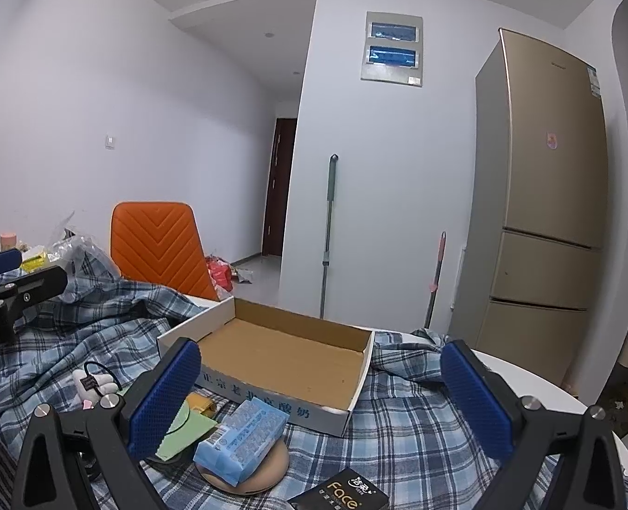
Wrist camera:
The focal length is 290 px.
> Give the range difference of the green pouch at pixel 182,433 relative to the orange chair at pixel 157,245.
Estimated -74.0 centimeters.
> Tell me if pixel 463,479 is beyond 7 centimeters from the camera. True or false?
true
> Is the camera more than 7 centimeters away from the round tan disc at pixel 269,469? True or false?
true
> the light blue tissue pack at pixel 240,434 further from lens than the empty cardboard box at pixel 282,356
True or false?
false
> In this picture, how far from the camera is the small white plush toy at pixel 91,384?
Its depth is about 20.0 centimeters.
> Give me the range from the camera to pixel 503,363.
It's roughly 39.3 centimeters from the lens.
